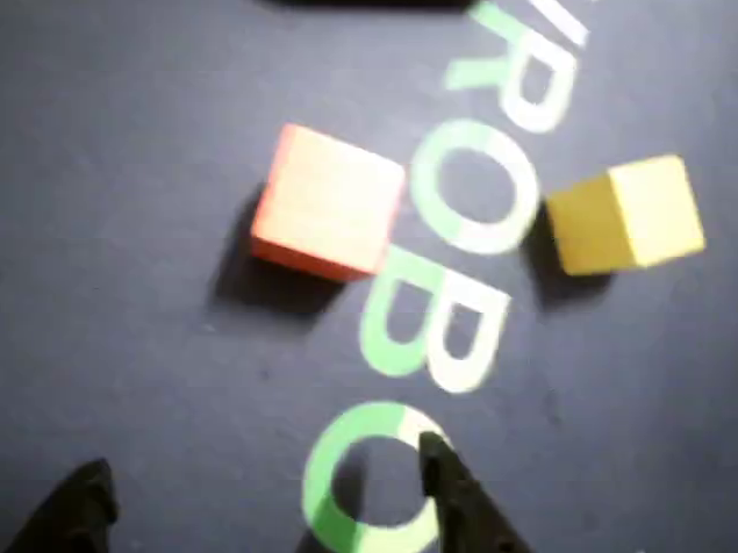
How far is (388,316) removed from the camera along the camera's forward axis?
0.123 metres

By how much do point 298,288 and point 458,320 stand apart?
0.053 metres

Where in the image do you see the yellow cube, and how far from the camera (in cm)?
(627,213), 12.1 cm

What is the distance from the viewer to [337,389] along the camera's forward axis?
4.65 inches

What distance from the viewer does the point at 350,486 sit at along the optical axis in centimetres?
11.9

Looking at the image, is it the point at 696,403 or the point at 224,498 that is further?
the point at 696,403

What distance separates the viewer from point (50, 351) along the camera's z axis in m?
0.096

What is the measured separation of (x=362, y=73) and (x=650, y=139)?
12.5 cm

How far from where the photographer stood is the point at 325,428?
0.383 ft

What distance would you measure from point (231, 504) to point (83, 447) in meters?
0.040

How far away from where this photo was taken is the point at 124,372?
0.101 metres

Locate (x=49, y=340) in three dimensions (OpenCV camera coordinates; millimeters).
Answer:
(-77, 15, 96)

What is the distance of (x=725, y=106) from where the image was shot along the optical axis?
0.184m

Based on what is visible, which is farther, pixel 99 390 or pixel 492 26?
pixel 492 26

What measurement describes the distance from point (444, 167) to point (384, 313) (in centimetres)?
5.3

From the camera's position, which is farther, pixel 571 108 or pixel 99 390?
pixel 571 108

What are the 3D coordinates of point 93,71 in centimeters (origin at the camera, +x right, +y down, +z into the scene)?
(-6.9, -5.1, 10.0)

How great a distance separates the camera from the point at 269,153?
4.53 inches
